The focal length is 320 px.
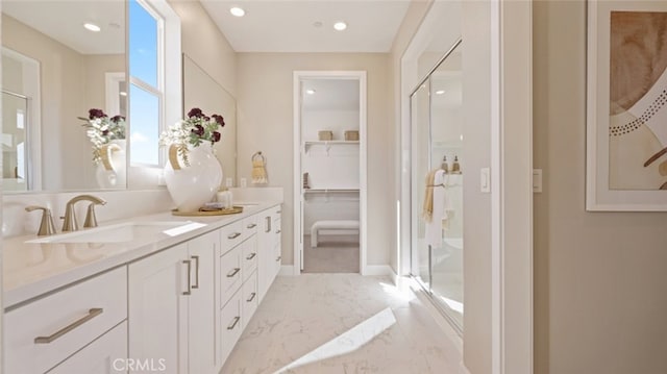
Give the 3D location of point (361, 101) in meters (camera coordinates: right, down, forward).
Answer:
(0.32, -0.98, 3.70)

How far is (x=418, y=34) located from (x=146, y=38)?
2.00 m

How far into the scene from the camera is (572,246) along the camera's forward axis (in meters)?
1.43

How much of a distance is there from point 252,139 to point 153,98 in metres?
1.53

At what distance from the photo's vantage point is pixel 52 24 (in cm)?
136

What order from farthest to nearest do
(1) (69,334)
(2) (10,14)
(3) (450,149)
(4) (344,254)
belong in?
1. (4) (344,254)
2. (3) (450,149)
3. (2) (10,14)
4. (1) (69,334)

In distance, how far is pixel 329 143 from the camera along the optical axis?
611cm

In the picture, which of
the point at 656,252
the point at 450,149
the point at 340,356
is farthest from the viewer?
the point at 450,149

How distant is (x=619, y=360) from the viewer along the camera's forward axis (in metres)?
1.44

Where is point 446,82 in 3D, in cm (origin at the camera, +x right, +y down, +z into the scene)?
(102, -94, 292)

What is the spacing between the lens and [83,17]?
1550 mm

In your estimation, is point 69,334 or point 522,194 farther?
point 522,194

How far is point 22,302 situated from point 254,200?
2989mm

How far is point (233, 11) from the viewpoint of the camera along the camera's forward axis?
114 inches

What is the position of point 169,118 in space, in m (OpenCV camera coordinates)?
(-1.22, -0.51, 2.40)

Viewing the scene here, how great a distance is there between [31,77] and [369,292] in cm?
285

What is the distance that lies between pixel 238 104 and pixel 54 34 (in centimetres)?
237

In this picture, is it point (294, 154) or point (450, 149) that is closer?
point (450, 149)

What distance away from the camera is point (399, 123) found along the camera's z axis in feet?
10.6

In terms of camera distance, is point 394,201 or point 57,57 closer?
point 57,57

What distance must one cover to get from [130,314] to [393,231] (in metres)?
2.78

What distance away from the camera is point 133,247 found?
0.99m

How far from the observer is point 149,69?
2.20m
